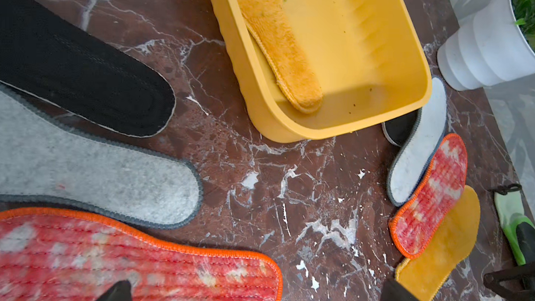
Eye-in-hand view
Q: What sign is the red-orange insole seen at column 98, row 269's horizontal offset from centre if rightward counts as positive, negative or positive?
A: negative
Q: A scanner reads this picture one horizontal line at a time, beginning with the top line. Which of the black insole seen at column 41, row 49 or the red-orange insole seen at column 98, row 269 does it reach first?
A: the black insole
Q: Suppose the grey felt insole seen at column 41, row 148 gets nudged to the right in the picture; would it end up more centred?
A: yes
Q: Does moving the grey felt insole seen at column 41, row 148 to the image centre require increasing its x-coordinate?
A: yes
